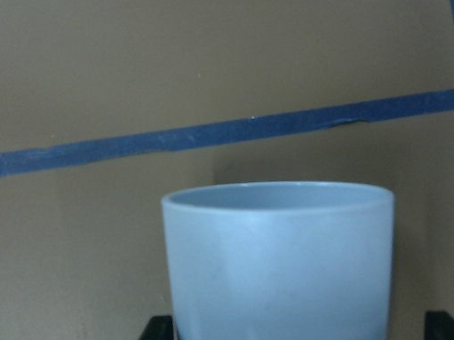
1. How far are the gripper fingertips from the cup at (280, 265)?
That's about 5.2 cm.
